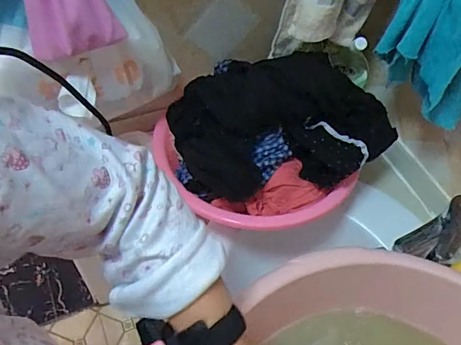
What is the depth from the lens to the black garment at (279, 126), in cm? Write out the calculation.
Edges: (174, 145), (388, 113)
True span across the line of sight ≈ 33.8 cm
Span in pixels = √((388 − 174)² + (145 − 113)²) = 216 px
Focal length ≈ 440 px
Distance = focal length × true span ÷ span in pixels = 440 × 33.8 ÷ 216 = 68.9 cm
